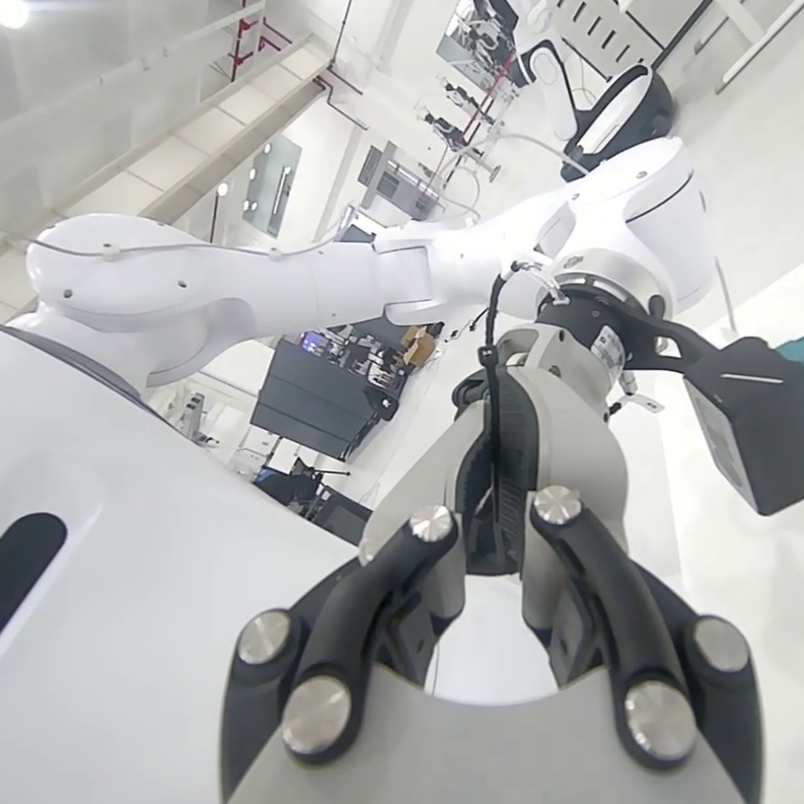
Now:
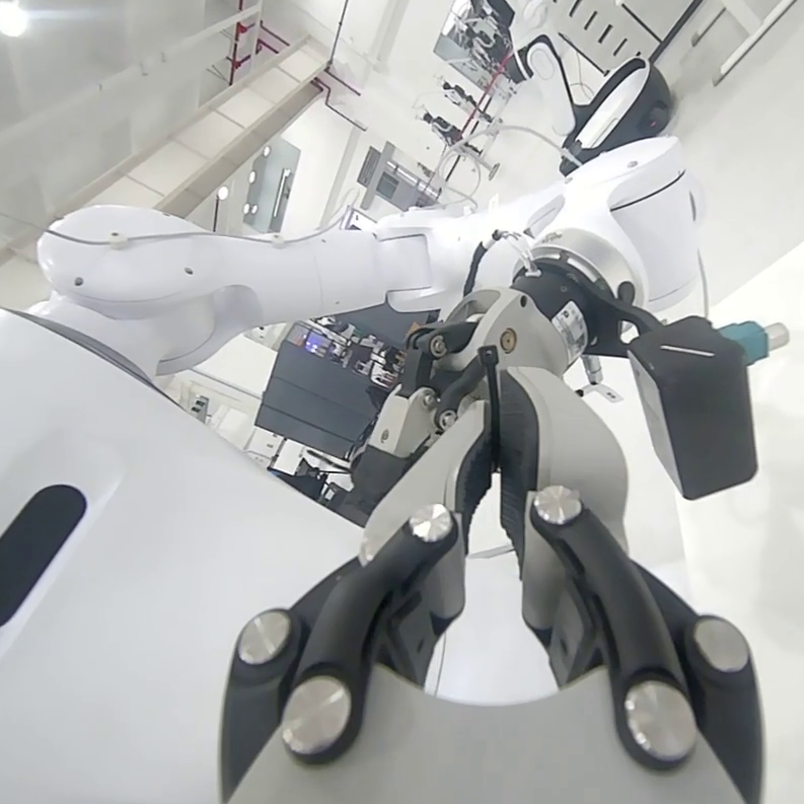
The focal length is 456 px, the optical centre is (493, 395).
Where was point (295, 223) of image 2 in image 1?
[295, 221]
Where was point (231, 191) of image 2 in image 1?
[231, 187]
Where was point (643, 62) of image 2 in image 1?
[645, 69]
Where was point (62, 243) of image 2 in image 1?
[51, 254]
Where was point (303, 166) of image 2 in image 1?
[304, 164]
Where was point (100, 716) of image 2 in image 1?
[78, 754]
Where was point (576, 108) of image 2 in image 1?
[578, 114]
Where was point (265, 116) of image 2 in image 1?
[266, 113]
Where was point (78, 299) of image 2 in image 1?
[66, 311]
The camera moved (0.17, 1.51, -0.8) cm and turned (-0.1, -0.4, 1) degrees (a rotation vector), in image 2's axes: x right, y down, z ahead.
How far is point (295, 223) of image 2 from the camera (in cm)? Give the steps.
Match in image 1: (295, 221)
Lens distortion: small
Without the rotation = (295, 221) rotated by (0.1, 0.4, -1) degrees = (296, 224)
Shift in x = 296 - 295 = 1 px, too small to triangulate
Depth ≈ 592.2 cm
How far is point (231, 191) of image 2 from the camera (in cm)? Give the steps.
Match in image 1: (231, 187)
Lens distortion: small
Without the rotation = (231, 187) rotated by (0.1, 0.4, -1) degrees = (231, 191)
Shift in x = 231 - 231 = 0 px, too small to triangulate
Depth ≈ 568.4 cm
